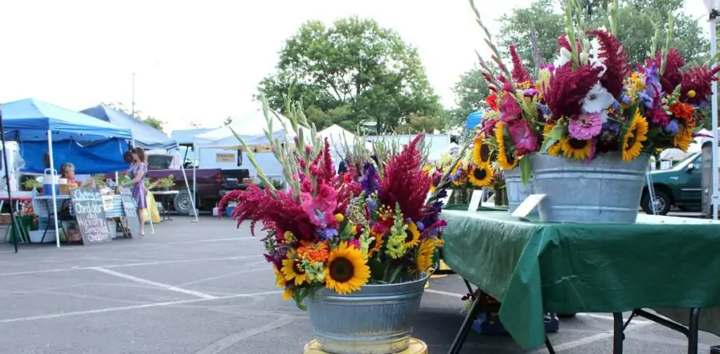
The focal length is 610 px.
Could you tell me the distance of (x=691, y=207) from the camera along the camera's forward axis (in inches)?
675

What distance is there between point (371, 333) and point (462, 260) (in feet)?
3.04

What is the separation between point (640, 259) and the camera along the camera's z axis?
2.16 m

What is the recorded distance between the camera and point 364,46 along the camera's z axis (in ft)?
152

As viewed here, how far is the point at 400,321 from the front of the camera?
8.04 ft

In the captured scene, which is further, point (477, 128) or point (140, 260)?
point (140, 260)

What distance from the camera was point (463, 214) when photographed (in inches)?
133

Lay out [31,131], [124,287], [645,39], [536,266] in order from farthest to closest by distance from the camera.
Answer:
[645,39] → [31,131] → [124,287] → [536,266]

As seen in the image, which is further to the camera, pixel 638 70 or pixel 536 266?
pixel 638 70

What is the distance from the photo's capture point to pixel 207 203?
66.0ft

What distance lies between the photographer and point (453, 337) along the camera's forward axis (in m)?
4.55

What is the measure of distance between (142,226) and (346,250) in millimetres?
10876

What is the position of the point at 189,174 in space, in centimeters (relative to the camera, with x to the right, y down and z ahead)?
(-553, -7, 1994)

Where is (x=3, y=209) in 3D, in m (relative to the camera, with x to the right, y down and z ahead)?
(-9.73, 0.88, 16.80)

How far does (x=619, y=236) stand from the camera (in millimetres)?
2146

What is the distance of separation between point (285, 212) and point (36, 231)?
1070 centimetres

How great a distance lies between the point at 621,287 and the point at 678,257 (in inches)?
9.5

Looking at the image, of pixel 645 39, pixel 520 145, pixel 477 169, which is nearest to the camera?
pixel 520 145

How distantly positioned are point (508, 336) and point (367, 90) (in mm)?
41336

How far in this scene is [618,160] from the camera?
7.66ft

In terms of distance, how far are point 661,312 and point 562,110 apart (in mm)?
1512

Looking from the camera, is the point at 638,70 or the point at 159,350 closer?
the point at 638,70

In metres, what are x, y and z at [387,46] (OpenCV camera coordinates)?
(2.06, -9.96, 46.81)
